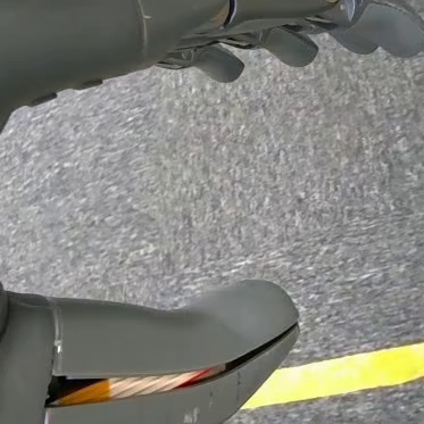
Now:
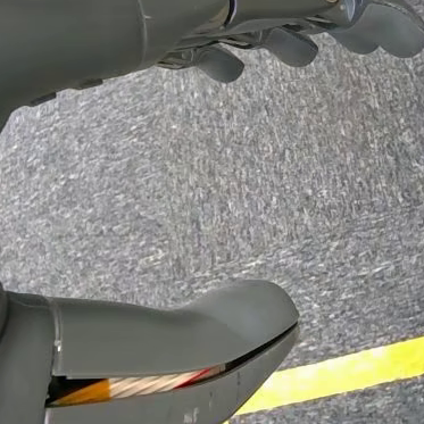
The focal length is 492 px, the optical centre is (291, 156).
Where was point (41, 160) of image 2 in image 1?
[36, 147]
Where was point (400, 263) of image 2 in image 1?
[388, 271]
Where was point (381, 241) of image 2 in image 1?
[370, 248]
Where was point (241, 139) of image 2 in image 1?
[237, 137]
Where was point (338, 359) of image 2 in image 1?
[322, 363]
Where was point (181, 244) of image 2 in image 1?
[172, 240]
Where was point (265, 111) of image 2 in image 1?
[262, 111]
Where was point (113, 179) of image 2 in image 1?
[107, 169]
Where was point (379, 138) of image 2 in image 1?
[374, 144]
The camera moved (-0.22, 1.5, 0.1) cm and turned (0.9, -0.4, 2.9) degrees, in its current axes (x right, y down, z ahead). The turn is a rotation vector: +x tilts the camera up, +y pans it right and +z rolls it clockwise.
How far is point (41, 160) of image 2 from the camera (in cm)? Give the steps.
In image 1: (36, 147)
Lens distortion: small
Corrected for the turn = (36, 147) rotated by (-0.9, 0.4, -2.9) degrees = (40, 168)
Disparity in y = 168 − 160 = 8 px, too small to triangulate
Depth ≈ 98.4 cm
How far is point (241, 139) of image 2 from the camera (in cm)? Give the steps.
In image 1: (237, 137)
Lens distortion: small
Corrected for the turn = (237, 137) rotated by (-0.9, 0.4, -2.9) degrees = (240, 147)
Disparity in y = 147 − 139 = 8 px, too small to triangulate
Depth ≈ 80.8 cm
